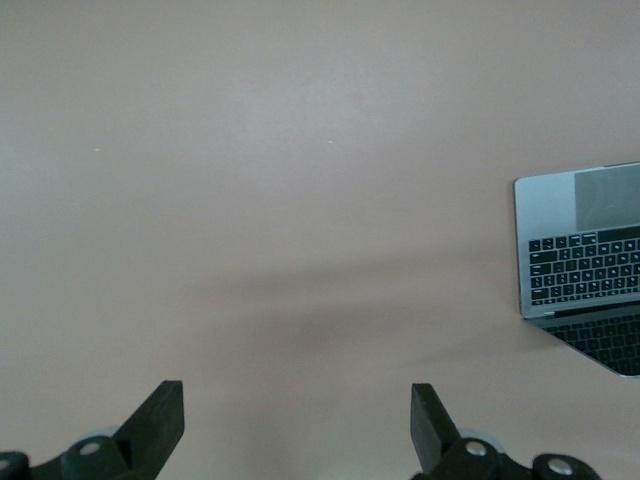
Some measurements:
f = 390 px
What distance separates point (94, 417) from the camera?
(A) 0.61 metres
(B) 0.25 metres
(C) 0.39 metres
(D) 0.16 metres
A
Straight-line distance, point (94, 417) to point (583, 236)?
(A) 0.80 metres
(B) 1.42 metres
A
Distance of point (583, 236) from camera < 0.4 metres?
(A) Yes
(B) No
B
Would point (539, 342) be more than 0.3 metres from the camera in this shot?
(A) No
(B) Yes
B
How far off is point (95, 178) from whoever took this picture?
(A) 0.55 metres
(B) 1.08 metres
A
